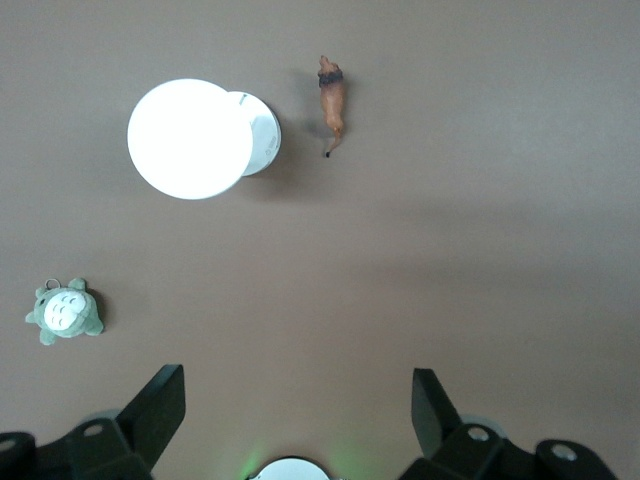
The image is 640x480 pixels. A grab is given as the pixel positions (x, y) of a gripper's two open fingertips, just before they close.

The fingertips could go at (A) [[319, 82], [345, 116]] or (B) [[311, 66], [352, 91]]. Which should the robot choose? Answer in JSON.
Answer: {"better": "B", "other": "finger_hits_object"}

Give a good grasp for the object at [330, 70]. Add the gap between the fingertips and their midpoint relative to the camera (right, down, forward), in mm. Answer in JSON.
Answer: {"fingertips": [[314, 105], [351, 100]], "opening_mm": 52, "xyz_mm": [13, -197, 537]}

